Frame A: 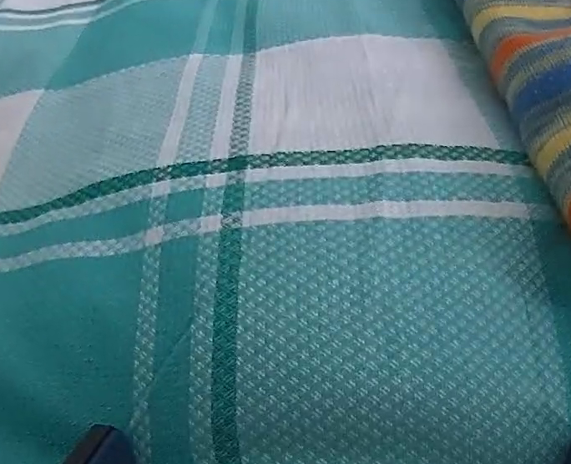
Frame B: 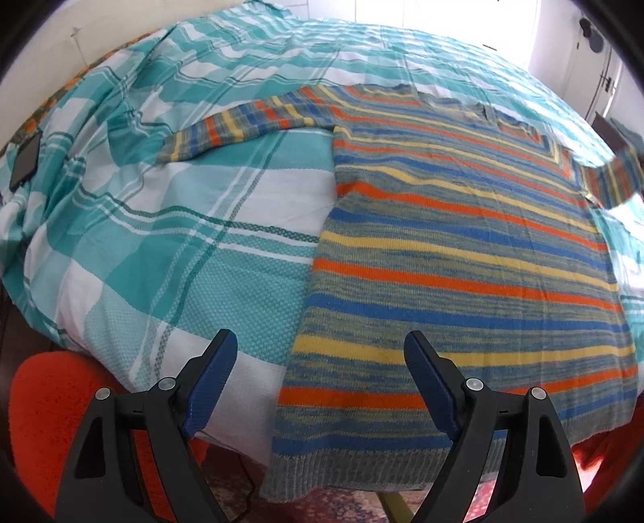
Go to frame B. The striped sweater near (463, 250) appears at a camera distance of 0.165 m.
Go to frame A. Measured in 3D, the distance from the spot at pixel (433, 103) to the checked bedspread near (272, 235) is 0.072 m.
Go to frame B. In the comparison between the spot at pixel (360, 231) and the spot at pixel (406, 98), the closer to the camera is the spot at pixel (360, 231).
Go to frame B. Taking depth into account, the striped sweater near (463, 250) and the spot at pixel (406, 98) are 0.304 m apart.
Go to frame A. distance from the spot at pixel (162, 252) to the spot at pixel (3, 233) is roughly 0.058 m
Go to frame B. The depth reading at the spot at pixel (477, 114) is 0.307 m.
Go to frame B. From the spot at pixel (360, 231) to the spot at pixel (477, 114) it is 0.368 m.
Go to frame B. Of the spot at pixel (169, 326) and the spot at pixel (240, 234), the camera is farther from the spot at pixel (240, 234).
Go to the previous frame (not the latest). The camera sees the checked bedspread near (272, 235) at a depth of 0.124 m.
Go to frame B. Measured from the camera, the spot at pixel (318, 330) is 0.135 m away.
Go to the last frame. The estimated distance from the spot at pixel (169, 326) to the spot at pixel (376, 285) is 0.134 m.
